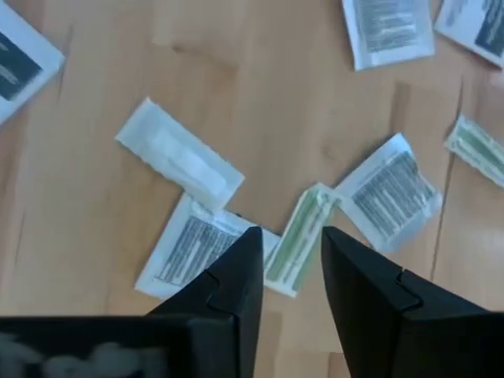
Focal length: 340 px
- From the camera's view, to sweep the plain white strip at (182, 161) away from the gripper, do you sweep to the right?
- no
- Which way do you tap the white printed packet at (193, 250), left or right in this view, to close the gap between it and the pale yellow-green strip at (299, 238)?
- right
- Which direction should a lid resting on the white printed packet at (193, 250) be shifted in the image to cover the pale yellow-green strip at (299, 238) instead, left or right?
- right
